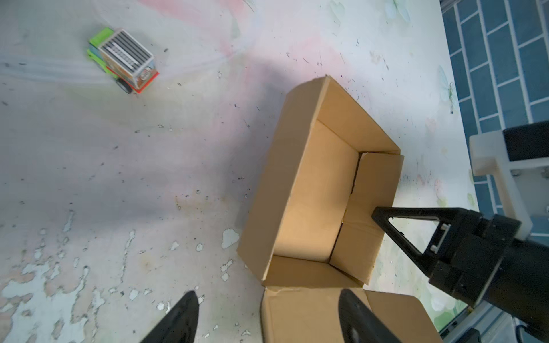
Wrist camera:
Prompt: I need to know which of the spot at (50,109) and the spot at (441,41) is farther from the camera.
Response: the spot at (441,41)

